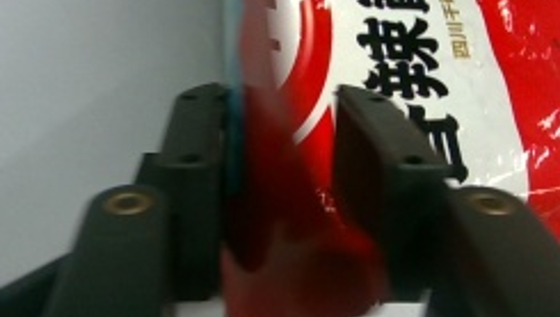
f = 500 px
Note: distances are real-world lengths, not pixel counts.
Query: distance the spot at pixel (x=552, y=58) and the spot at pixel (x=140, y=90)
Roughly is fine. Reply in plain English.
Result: ~5 inches
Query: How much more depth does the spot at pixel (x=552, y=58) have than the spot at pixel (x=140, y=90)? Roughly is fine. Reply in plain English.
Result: Roughly 2 inches farther from the camera.
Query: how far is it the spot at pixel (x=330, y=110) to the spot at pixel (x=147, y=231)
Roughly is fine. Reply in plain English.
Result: I get 3 inches.
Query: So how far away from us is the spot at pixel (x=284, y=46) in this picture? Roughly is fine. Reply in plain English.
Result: Roughly 5 inches from the viewpoint.
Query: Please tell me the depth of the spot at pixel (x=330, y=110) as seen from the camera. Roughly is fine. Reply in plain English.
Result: About 5 inches from the camera.
